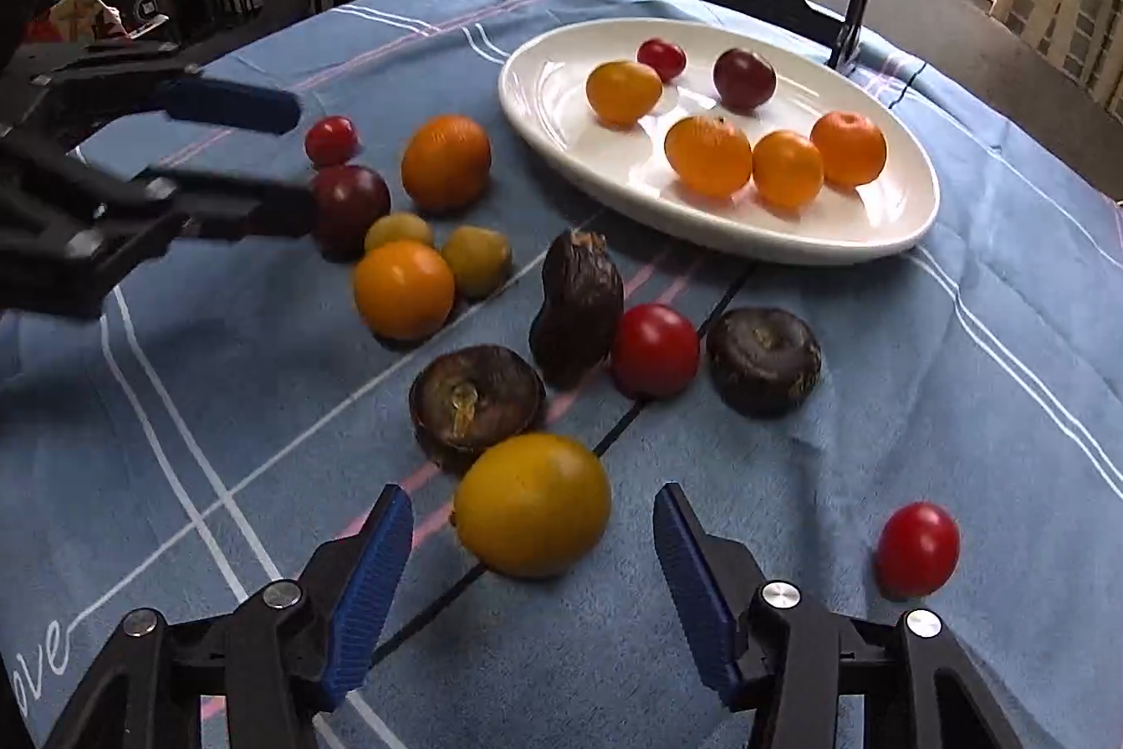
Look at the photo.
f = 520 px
At a constant speed, which of the yellow fruit at pixel x=534, y=502 or the small red fruit at pixel x=330, y=143 would the camera reach later if heading straight for it?

the small red fruit

Suppose a radar at the camera lens pinged once. Would the echo off the yellow fruit at pixel x=534, y=502 arrive after the echo off the bigger orange at pixel x=446, y=158?

no

With image x growing to the right, if the target is the yellow fruit at pixel x=534, y=502 and the gripper is at the small red fruit at pixel x=330, y=143, is the error (target x minus gripper x) negative or positive?

positive

